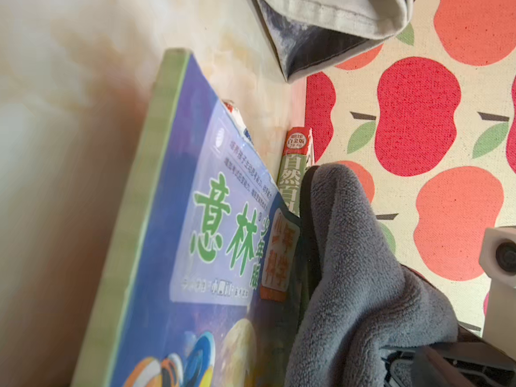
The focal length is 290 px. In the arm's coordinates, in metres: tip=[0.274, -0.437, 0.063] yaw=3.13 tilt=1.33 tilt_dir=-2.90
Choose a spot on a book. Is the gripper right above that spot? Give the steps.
Book: pixel (176, 386)
Spot straight below the gripper: (222, 349)
Error right in the picture ≈ -0.024 m
Error up in the picture ≈ 0.009 m (measured parallel to the ground, though from here the point appears below the landing spot)
Picture right, in the arm's axes = (cos(yaw), sin(yaw)) = (cos(3.13), sin(3.13)) = (-1.000, 0.012)
Picture up, in the arm's axes = (-sin(yaw), cos(yaw)) = (-0.012, -1.000)
Move = error right × picture right + error up × picture up = -0.024 × (-1.000, 0.012) + 0.009 × (-0.012, -1.000) = (0.024, -0.009) m
Goal = tip + move = (0.274, -0.437) + (0.024, -0.009) = (0.298, -0.446) m
Length of the move = √(0.024² + (-0.009)²) = 0.026 m
Lined up (within 0.02 m)? 0.026 ≥ 0.02, so no
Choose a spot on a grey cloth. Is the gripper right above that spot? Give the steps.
Grey cloth: pixel (372, 308)
Spot straight below the gripper: (222, 349)
Error right in the picture ≈ 0.068 m
Error up in the picture ≈ -0.019 m (measured parallel to the ground, though from here the point appears above the landing spot)
Picture right, in the arm's axes = (cos(yaw), sin(yaw)) = (cos(3.13), sin(3.13)) = (-1.000, 0.012)
Picture up, in the arm's axes = (-sin(yaw), cos(yaw)) = (-0.012, -1.000)
Move = error right × picture right + error up × picture up = 0.068 × (-1.000, 0.012) + (-0.019) × (-0.012, -1.000) = (-0.068, 0.020) m
Goal = tip + move = (0.274, -0.437) + (-0.068, 0.020) = (0.206, -0.417) m
Length of the move = √((-0.068)² + 0.020²) = 0.071 m
Lined up (within 0.02 m)? 0.071 ≥ 0.02, so no
